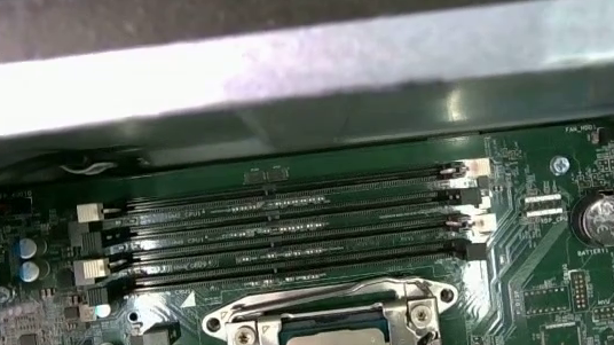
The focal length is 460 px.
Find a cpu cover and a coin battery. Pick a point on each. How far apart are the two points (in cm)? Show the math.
Cpu cover: at (327, 299), depth ≈ 18.0 cm
Coin battery: at (604, 216), depth ≈ 17.8 cm
Gap across the image ≈ 11.5 cm
Depth gap = 18.0 - 17.8 = 0.2 cm
Total distance = √(gap across the image² + depth gap²) = √(11.5² + 0.2²) = 11.5 cm
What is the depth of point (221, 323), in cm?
18.0
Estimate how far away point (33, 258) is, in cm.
17.7
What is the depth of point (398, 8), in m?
0.033
